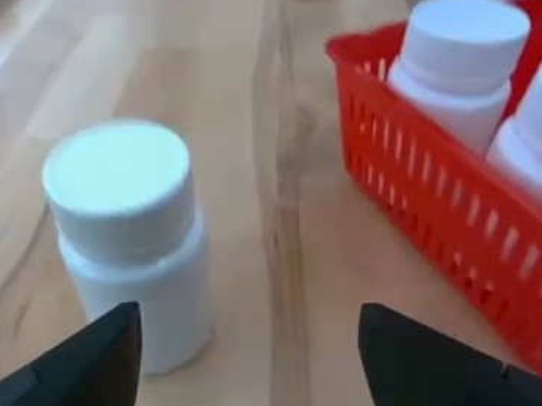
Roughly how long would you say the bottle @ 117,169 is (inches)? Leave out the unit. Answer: 3.0
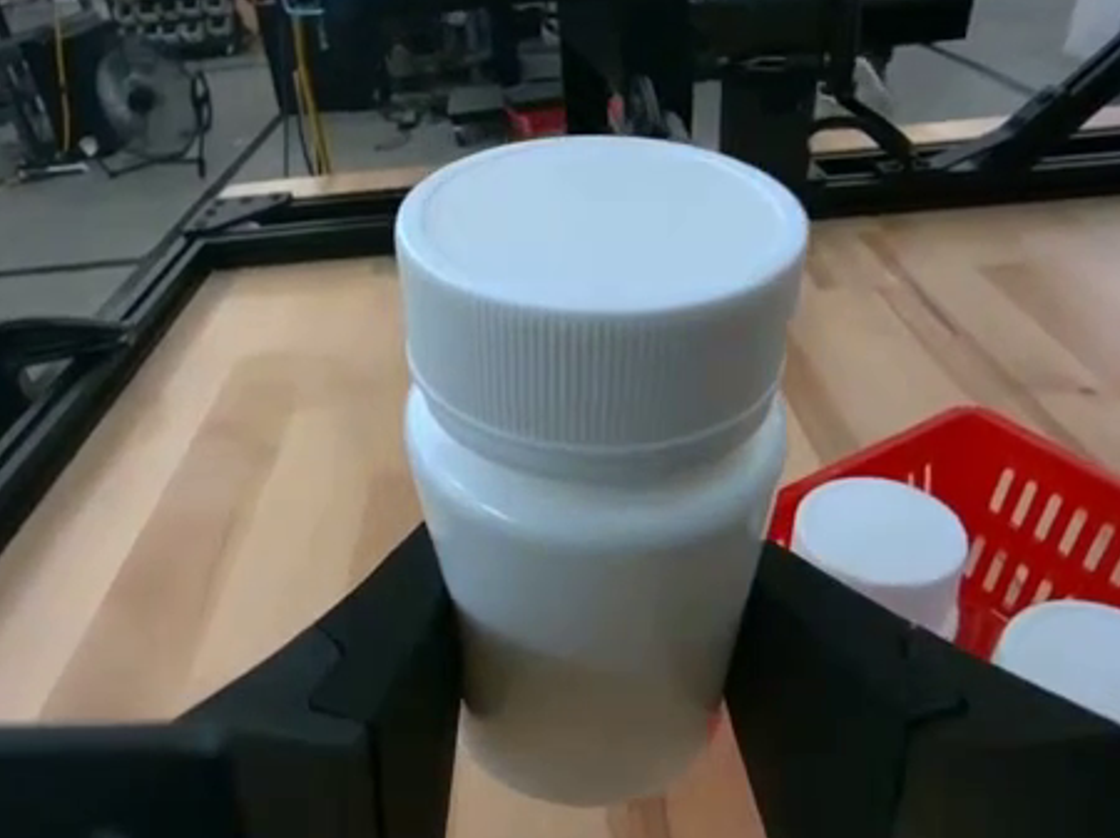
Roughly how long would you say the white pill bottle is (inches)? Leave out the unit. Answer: 2.9
